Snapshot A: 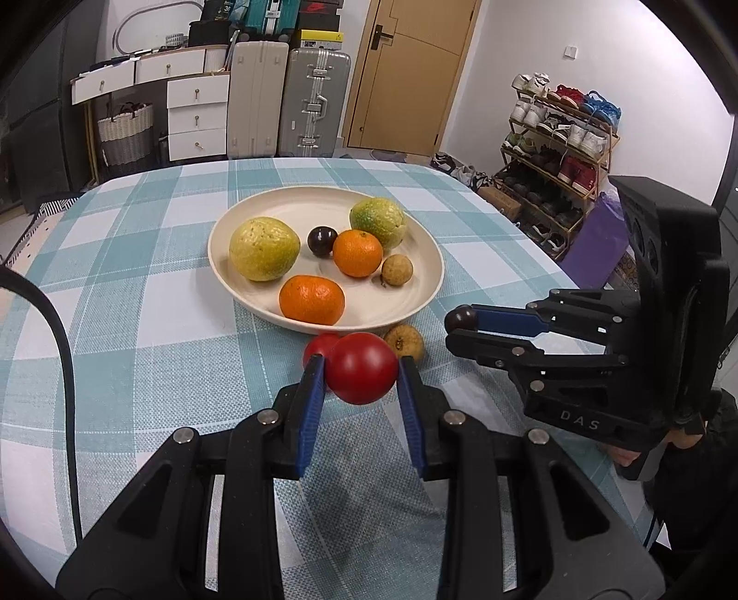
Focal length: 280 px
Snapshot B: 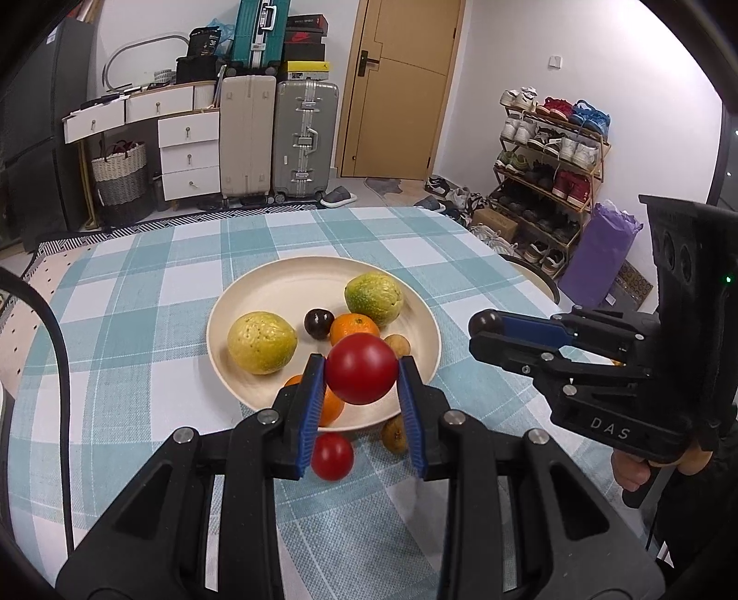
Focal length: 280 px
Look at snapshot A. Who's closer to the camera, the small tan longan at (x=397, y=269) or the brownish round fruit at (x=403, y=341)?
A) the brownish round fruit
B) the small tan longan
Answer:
A
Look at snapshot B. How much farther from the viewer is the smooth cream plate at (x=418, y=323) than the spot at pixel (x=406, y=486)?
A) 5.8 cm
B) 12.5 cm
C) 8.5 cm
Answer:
B
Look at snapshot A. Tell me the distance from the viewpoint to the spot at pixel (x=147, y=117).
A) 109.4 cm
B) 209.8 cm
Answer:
A
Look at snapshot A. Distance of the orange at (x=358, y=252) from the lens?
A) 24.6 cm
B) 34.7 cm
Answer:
A
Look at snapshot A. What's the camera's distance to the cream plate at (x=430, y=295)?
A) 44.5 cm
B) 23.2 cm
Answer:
B
